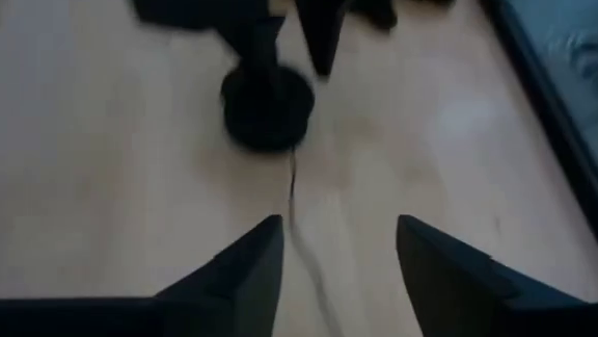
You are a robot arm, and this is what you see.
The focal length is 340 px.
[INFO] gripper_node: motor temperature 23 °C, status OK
Can you tell how far pixel x=57, y=263 is from the camera? (Unit: cm) Answer in JSON. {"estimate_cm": 21.5}
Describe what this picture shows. A blurry, dim view of a pale surface with a round black object near the top, a thin line trailing down from it, two dark gripper fingers at the bottom and a dark-edged grey-blue area at the upper right.
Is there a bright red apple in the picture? No, there is no bright red apple in the picture.
Range to the disc at x=267, y=107? (Unit: cm) Answer in JSON. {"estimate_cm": 26.5}
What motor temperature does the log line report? The log line reports a motor temperature of 23 °C.
Let me know whether pixel x=574, y=165 is farther from the camera than 60 cm. Answer in JSON. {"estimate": false}
Where along the depth axis is pixel x=226, y=274, counting from the camera? (Unit: cm) Answer in JSON. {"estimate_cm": 6.7}
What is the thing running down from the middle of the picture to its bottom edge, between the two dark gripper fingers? A thin cord or cable
